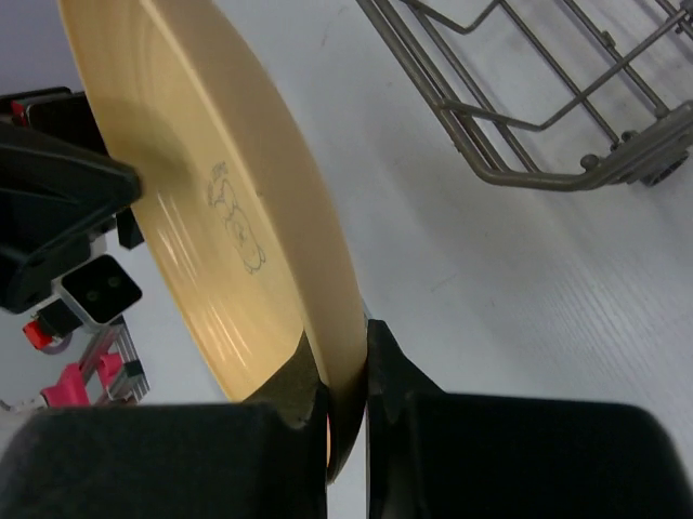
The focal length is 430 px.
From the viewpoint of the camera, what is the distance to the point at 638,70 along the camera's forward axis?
0.254 meters

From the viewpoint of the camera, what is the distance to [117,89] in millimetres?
187

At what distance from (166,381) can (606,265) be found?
0.689 m

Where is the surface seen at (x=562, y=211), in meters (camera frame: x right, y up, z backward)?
(0.146, 0.036, -0.294)

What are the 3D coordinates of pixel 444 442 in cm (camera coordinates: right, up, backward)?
(0.7, -1.4, -3.2)

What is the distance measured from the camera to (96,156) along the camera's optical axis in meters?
0.169

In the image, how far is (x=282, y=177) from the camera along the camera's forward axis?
0.288 ft

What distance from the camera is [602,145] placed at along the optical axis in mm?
273

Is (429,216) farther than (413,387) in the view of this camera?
Yes

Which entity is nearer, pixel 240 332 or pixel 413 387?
pixel 413 387

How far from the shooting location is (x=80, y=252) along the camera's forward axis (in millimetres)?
253

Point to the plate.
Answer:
(216, 196)

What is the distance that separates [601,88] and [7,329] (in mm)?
1296

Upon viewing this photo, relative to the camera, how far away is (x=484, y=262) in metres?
0.336

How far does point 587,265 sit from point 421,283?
13.3 cm

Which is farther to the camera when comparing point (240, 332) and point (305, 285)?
point (240, 332)

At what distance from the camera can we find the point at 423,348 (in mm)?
383
